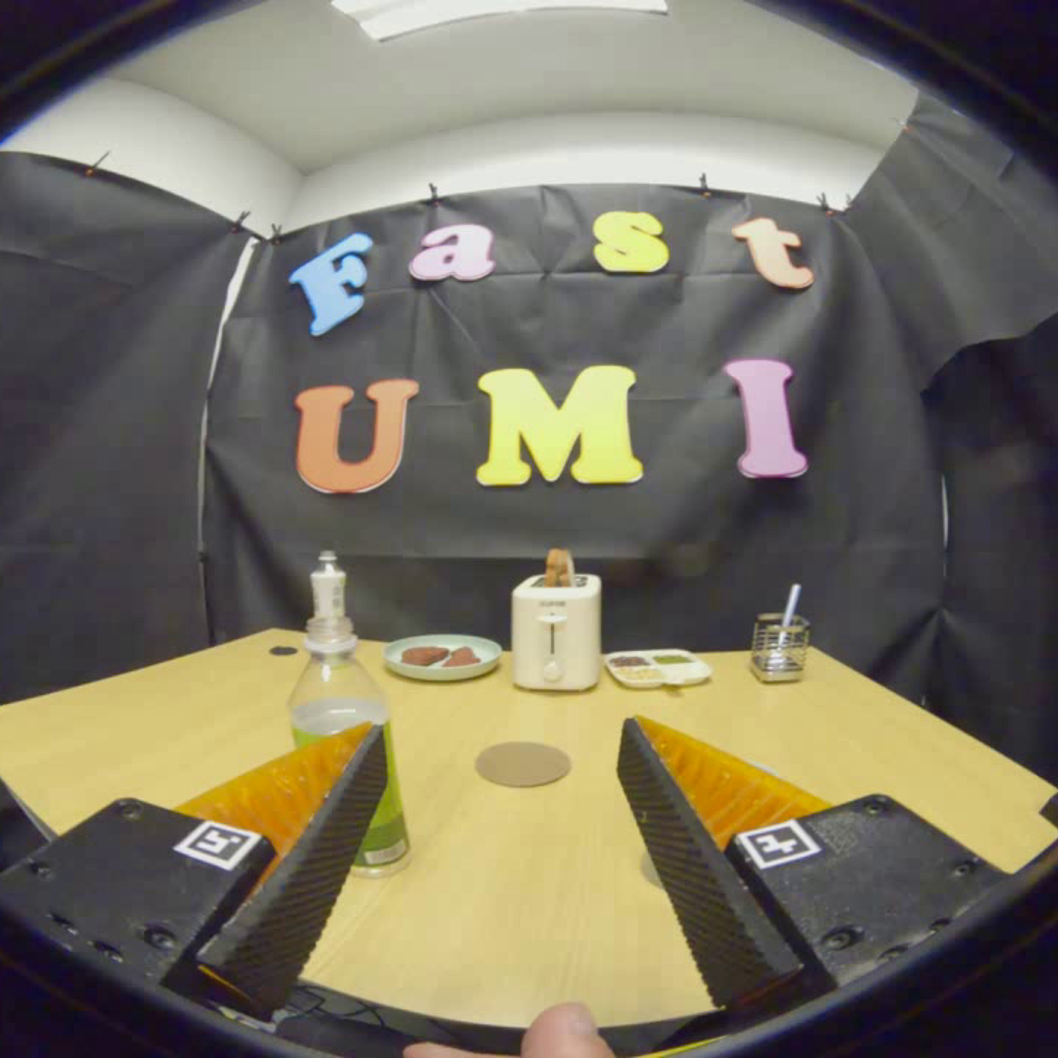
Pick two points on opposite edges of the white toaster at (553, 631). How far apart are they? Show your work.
Physical size ≈ 11.9 cm
Edge pixels: (513, 631), (598, 631)
Size in pixels = 598 - 513 = 85 px
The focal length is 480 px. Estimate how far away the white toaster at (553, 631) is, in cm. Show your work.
Distance from the camera = focal length * physical size / size in pixels = 480 * 11.9 / 85 = 67.2 cm
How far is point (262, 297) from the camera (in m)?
1.055
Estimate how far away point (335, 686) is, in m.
0.225
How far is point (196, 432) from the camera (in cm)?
99.8
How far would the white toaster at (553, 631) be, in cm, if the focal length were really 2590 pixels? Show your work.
Distance from the camera = focal length * physical size / size in pixels = 2590 * 11.9 / 85 = 362.6 cm
